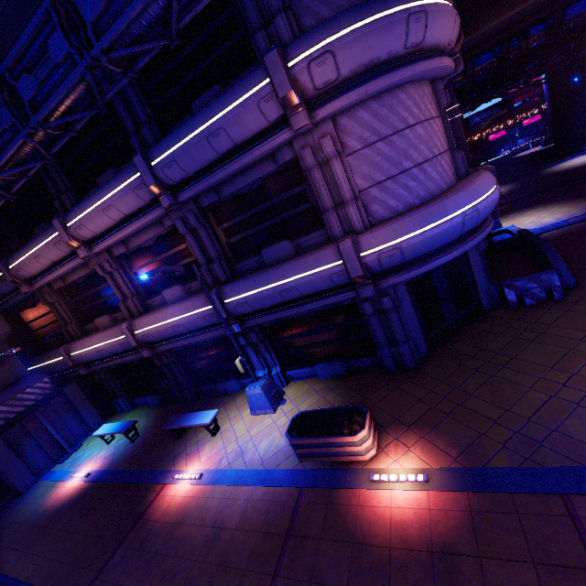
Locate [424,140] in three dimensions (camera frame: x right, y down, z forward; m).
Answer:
(3.61, -4.19, 8.05)

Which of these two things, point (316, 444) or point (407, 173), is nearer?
point (316, 444)

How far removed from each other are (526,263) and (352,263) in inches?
376

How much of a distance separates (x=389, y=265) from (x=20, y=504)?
672 inches

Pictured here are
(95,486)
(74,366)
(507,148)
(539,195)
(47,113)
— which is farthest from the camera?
(507,148)

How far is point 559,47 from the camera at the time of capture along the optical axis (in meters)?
14.5

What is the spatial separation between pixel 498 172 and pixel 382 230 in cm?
3789

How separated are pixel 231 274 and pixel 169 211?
117 inches

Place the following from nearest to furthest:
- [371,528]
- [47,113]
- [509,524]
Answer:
[509,524], [371,528], [47,113]

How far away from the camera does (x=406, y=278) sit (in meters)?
8.09

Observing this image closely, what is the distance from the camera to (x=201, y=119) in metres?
7.76

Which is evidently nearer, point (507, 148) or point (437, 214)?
point (437, 214)

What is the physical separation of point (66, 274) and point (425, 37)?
16.2 metres

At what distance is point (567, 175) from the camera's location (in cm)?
2191

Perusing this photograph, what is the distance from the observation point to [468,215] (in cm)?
760

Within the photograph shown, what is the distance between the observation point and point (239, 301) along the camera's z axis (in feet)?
31.7

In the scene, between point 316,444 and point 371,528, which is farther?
point 316,444

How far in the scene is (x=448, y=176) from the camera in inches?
344

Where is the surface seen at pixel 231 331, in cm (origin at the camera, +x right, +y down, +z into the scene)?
(-214, 135, 1013)

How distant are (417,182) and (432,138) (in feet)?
4.71

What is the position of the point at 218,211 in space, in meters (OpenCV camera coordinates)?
(-2.56, -2.81, 10.06)

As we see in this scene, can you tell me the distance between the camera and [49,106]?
245 inches

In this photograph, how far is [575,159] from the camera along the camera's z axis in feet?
82.5
